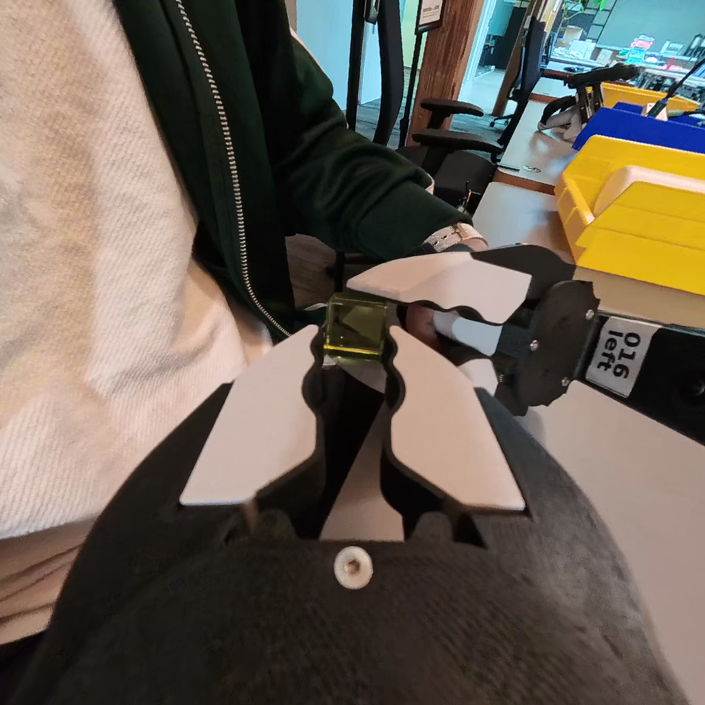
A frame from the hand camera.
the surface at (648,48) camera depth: 4220 mm.
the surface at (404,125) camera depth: 1446 mm.
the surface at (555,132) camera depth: 919 mm.
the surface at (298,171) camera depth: 301 mm.
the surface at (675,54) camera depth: 4128 mm.
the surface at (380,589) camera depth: 49 mm.
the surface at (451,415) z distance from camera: 85 mm.
